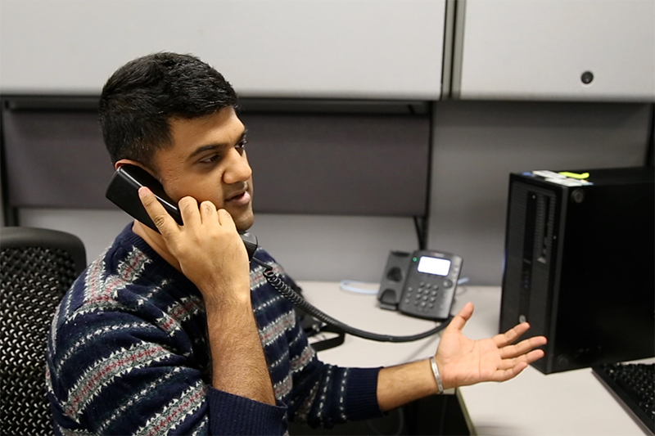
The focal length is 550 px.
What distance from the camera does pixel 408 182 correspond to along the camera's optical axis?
144 cm

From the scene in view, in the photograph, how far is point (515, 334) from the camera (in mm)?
986

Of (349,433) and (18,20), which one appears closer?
(18,20)

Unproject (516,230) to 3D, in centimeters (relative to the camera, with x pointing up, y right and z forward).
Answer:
(-3, 39, 112)

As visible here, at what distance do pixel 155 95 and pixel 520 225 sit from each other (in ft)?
2.42

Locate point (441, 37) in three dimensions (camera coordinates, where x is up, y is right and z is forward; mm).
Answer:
(365, 230, 1104)

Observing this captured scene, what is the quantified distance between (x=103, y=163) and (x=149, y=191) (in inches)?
30.5

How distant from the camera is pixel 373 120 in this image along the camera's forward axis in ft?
4.62

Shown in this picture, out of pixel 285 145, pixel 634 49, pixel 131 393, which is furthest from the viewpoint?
pixel 285 145

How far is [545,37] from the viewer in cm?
108

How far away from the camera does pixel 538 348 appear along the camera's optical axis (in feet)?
3.52

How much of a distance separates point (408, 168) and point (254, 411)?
87cm

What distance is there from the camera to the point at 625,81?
3.60 ft

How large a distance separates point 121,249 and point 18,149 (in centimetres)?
86

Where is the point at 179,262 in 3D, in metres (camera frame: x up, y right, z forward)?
(-0.06, -0.21, 0.77)

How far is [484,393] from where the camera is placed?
100cm

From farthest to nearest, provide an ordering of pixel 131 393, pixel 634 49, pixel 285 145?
pixel 285 145, pixel 634 49, pixel 131 393

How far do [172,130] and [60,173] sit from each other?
2.78 ft

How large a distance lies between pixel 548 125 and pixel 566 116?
0.16 ft

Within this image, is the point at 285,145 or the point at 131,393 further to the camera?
the point at 285,145

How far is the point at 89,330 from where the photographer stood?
700 millimetres

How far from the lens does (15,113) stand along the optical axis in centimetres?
144

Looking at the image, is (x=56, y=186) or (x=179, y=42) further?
(x=56, y=186)
